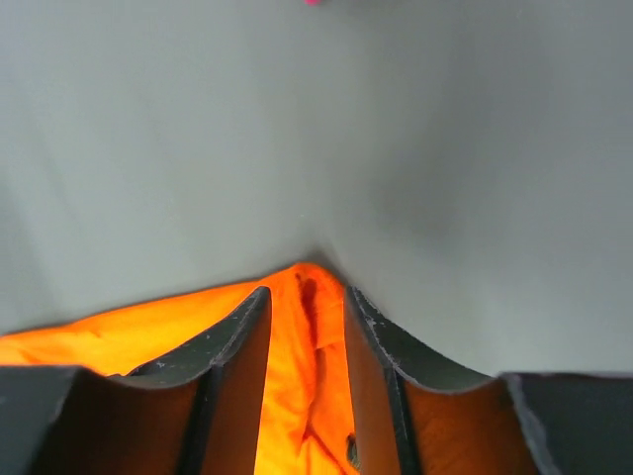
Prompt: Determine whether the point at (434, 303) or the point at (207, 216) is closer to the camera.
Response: the point at (434, 303)

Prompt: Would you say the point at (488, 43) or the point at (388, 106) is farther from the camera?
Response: the point at (388, 106)

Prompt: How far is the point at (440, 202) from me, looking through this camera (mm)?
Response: 160 mm

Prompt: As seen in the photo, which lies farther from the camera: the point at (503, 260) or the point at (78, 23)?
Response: the point at (78, 23)

